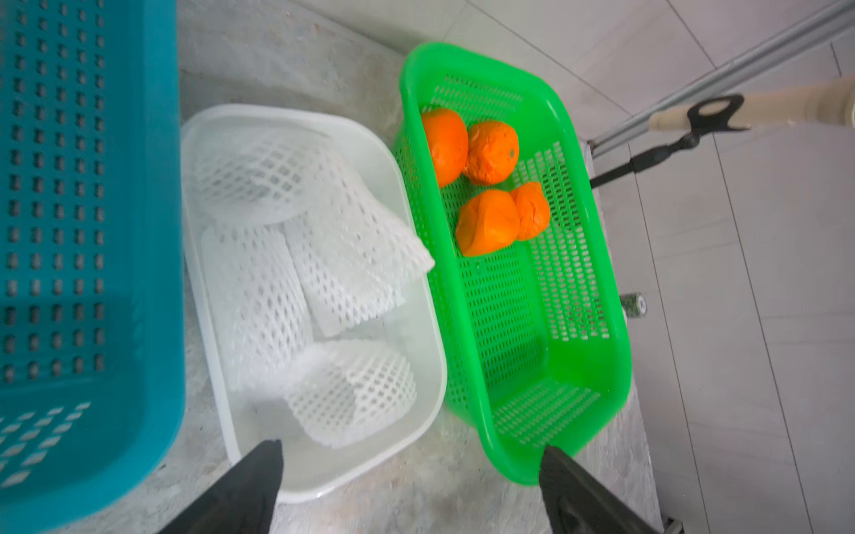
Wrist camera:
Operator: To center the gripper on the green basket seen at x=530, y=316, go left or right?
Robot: right
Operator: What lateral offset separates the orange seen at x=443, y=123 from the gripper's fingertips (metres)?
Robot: right: 0.027 m
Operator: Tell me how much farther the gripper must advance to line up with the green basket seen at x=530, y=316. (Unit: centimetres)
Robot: approximately 28.9 cm
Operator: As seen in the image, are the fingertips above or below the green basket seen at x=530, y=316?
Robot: below
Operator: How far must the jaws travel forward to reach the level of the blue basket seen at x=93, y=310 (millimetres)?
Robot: approximately 96 mm
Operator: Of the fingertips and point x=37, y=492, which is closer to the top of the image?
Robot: the fingertips
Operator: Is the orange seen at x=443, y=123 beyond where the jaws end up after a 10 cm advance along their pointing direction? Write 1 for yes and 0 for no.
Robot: 1
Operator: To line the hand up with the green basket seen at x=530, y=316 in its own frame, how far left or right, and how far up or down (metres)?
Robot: right: 0.161 m and down: 0.143 m
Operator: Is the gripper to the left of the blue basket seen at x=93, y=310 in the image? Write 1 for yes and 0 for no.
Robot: 0
